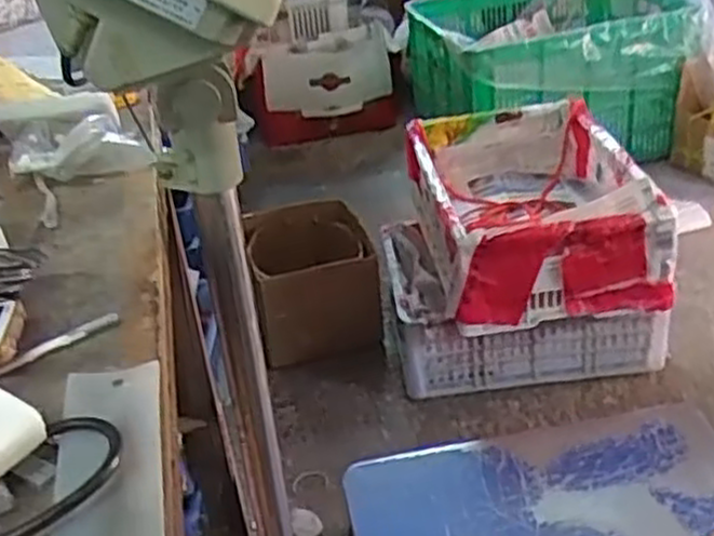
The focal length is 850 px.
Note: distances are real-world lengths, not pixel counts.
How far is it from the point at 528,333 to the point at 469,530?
1.479 ft

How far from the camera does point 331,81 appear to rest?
2.611 meters

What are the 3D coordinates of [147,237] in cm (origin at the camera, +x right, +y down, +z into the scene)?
(-16.5, -2.4, 66.8)

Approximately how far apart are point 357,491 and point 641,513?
0.366 meters

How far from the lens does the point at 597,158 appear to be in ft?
4.982

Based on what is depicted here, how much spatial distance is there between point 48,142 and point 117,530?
0.486 meters

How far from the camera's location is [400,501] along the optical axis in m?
1.138

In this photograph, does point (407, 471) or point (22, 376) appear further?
point (407, 471)

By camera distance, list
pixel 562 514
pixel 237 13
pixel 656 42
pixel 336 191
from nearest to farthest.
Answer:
1. pixel 237 13
2. pixel 562 514
3. pixel 656 42
4. pixel 336 191

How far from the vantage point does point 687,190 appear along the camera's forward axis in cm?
202.8

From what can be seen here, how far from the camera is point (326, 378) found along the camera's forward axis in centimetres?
163.5

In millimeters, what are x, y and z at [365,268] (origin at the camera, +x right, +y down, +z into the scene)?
(16, 1, 1539)

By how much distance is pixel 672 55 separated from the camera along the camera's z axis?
1950mm

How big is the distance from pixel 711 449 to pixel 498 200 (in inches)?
23.53

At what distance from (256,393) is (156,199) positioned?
0.228m

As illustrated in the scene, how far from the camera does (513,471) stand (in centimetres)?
115.3

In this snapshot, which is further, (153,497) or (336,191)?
(336,191)

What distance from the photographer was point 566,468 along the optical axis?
114.9 cm

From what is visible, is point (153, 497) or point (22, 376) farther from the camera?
point (22, 376)

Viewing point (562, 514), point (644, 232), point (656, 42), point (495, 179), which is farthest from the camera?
point (656, 42)

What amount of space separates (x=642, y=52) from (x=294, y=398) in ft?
3.594

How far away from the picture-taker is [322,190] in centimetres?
246.4

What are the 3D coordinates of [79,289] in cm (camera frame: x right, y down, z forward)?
(-20.0, 1.5, 61.1)
